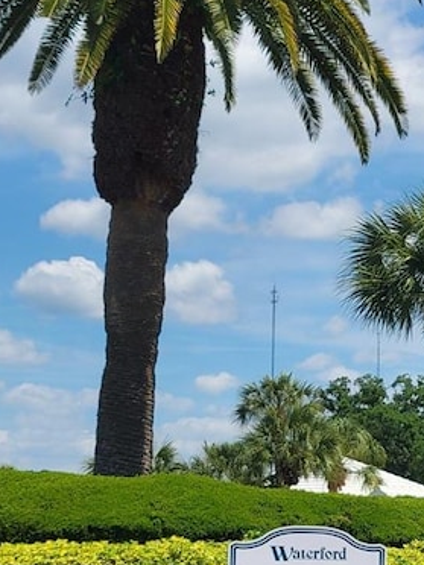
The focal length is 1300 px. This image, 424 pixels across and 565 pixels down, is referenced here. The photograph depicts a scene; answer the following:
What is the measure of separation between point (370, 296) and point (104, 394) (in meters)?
12.1

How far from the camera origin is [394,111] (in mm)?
18066

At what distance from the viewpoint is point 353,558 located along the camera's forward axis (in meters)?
9.88

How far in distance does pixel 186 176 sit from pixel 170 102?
989 mm

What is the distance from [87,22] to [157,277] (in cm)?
333

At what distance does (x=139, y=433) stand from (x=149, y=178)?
10.9 ft

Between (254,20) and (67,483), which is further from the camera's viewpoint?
(254,20)

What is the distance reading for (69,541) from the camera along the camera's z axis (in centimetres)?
1323

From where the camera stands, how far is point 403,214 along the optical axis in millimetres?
28072

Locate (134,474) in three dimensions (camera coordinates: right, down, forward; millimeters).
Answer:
(-989, 2464, 16666)

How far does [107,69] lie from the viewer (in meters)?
17.1

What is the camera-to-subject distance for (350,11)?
17421mm

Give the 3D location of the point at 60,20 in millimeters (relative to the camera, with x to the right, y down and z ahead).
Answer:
(-2110, -3658, 18464)

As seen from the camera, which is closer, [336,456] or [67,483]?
[67,483]

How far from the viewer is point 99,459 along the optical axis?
1664 centimetres

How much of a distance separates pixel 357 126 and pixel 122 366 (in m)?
5.11

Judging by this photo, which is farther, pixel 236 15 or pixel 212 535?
pixel 236 15

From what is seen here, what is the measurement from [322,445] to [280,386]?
7.29 feet

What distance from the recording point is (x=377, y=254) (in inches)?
1105

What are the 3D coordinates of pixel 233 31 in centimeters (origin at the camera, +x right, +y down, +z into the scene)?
(27, -307, 1597)

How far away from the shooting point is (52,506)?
45.0 feet

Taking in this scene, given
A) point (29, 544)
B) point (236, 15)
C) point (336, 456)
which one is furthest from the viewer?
point (336, 456)

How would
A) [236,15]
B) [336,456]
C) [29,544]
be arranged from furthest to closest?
[336,456]
[236,15]
[29,544]
